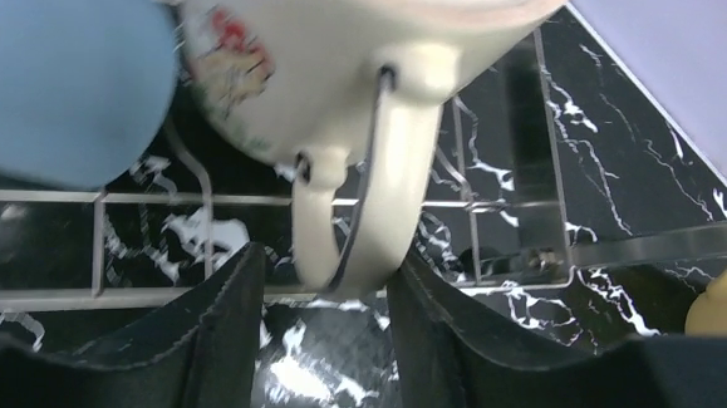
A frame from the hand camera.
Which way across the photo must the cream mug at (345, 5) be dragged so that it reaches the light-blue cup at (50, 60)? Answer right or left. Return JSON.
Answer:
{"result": "left"}
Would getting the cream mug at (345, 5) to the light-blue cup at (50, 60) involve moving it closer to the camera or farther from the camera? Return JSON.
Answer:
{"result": "farther"}
